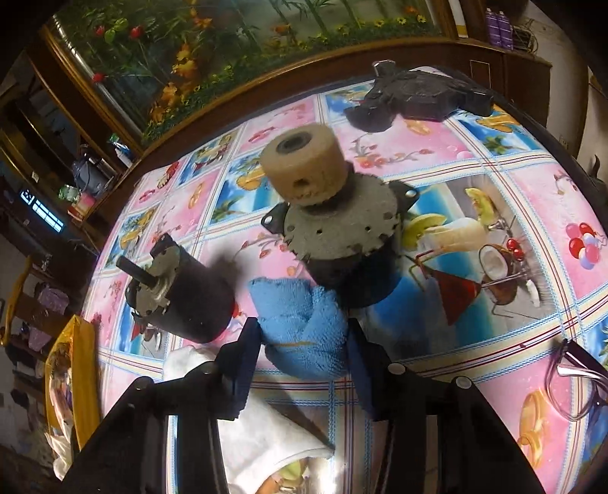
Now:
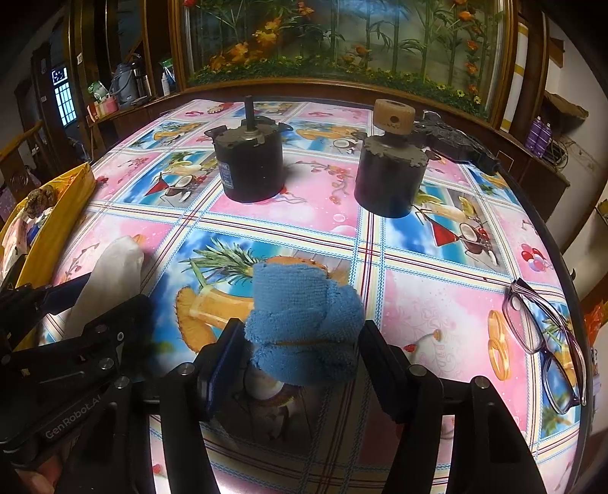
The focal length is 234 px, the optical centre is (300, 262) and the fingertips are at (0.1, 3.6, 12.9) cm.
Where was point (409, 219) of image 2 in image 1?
[402, 290]
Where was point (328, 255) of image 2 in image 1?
[300, 405]
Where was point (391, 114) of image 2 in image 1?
[293, 178]
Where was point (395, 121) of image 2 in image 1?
[304, 185]
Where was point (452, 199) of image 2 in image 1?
[458, 201]
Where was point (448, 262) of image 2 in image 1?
[467, 348]
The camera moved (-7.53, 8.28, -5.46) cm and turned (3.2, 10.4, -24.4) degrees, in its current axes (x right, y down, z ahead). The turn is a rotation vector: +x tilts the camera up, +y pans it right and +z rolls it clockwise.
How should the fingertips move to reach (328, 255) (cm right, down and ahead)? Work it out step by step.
Match in image 1: (300, 405)
Lens distortion: too large to triangulate
Estimated depth ~ 16.4 cm
Right of the camera = (x - centre x) * depth / focal length = (328 - 300) * 16.4 / 234 = 2.0 cm
Down from the camera = (y - centre y) * depth / focal length = (255 - 262) * 16.4 / 234 = -0.5 cm
From the fingertips = (right, down, depth) - fingertips = (2.0, -0.5, 16.4) - (0.1, 3.6, 12.9) = (1.9, -4.1, 3.5) cm
Between the fingers? no
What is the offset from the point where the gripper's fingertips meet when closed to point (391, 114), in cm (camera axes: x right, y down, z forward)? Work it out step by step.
Match in image 1: (293, 178)
Lens distortion: too large to triangulate
Estimated depth ~ 14.1 cm
Right of the camera ~ 7.0 cm
Down from the camera ~ -11.2 cm
From the fingertips = (right, down, depth) - fingertips = (7.0, -11.2, 14.1) - (0.1, 3.6, 12.9) = (6.9, -14.8, 1.2) cm
Between the fingers? no
